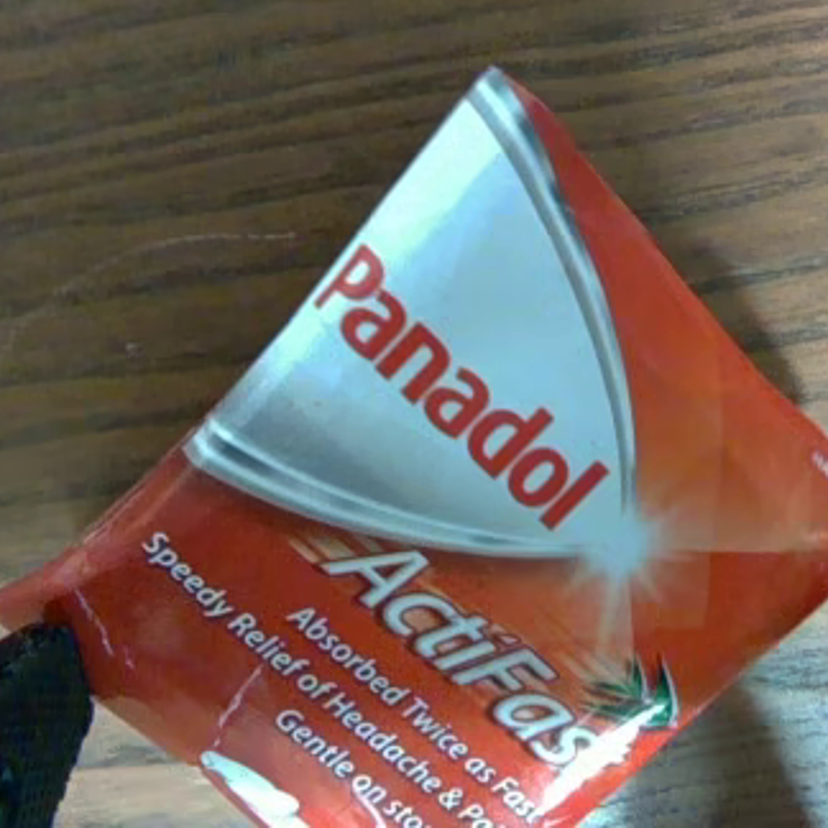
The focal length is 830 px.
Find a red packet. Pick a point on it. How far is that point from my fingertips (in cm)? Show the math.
Where the fingertips would meet: at (451, 663), depth ≈ 9.5 cm
Red packet: at (499, 517), depth ≈ 9.2 cm
Forward = object depth - fingertip depth = 9.2 - 9.5 = -0.3 cm
Right of the fingertips ≈ 0.5 cm
Down from the fingertips ≈ -1.7 cm
Total distance = sqrt(forward^2 + right^2 + down^2) = sqrt((-0.3)^2 + 0.5^2 + (-1.7)^2) = 1.8 cm
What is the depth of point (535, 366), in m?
0.091
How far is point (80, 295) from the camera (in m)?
0.119
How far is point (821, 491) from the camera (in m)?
0.092
